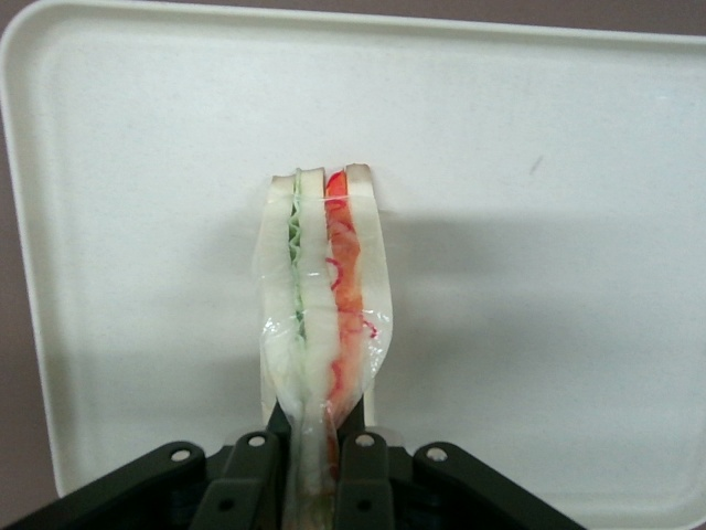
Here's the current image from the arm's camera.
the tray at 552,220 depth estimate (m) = 0.22
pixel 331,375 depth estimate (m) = 0.13
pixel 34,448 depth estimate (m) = 0.23
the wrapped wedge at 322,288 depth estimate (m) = 0.15
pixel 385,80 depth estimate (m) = 0.20
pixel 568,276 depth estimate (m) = 0.23
